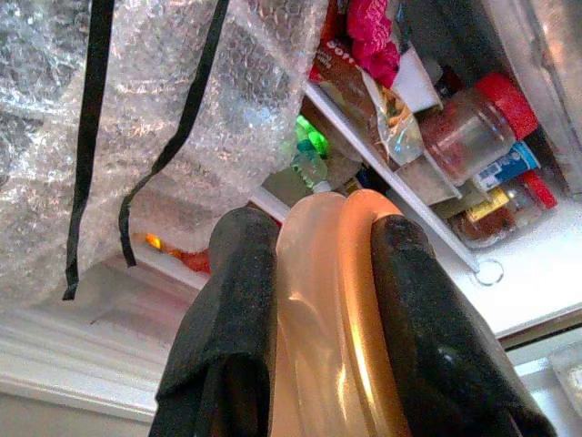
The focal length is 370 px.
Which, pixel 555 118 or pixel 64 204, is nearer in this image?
pixel 64 204

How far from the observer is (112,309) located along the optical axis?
71.4cm

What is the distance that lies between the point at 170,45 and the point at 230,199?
185mm

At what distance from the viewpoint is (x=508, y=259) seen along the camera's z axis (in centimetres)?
62.9

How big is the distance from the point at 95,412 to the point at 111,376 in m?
0.101

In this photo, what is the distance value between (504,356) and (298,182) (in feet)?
1.889

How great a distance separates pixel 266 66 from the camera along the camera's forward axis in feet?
1.058

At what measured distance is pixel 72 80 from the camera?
0.765 ft

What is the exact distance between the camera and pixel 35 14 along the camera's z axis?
8.38 inches

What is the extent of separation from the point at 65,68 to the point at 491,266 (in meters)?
0.668

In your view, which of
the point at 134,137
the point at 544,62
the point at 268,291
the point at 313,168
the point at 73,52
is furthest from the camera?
the point at 313,168

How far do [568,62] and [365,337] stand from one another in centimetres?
46.0

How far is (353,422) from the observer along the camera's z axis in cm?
6.1

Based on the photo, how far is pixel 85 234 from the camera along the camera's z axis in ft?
1.095

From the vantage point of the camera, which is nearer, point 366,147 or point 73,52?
point 73,52

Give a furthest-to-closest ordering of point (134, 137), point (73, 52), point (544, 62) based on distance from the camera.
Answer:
point (544, 62) > point (134, 137) > point (73, 52)

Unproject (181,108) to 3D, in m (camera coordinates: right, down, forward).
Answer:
(-0.090, -0.086, 0.292)

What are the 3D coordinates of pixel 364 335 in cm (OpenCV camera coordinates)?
(1.2, 2.1, 6.5)

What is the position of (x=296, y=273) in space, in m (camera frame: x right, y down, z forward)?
(0.001, 0.012, 0.079)

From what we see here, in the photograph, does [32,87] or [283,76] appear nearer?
[32,87]

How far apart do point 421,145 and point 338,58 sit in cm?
14.4

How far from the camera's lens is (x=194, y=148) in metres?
0.323

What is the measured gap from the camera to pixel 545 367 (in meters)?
0.523
